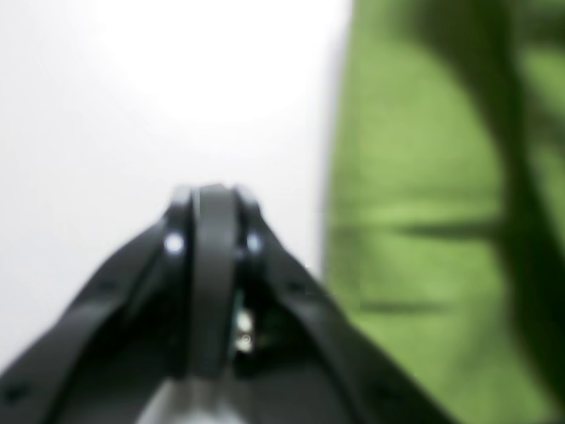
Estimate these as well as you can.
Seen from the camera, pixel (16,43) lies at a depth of 123 millimeters.
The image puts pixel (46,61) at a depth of 124 millimeters.
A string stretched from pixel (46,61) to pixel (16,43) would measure 10 millimeters.
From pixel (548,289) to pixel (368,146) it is 60 millimeters.
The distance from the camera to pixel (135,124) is 124 millimeters.
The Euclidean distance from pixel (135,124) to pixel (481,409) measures 118 millimeters.
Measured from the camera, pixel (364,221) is 123 millimeters away.
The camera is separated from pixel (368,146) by 124 millimeters.
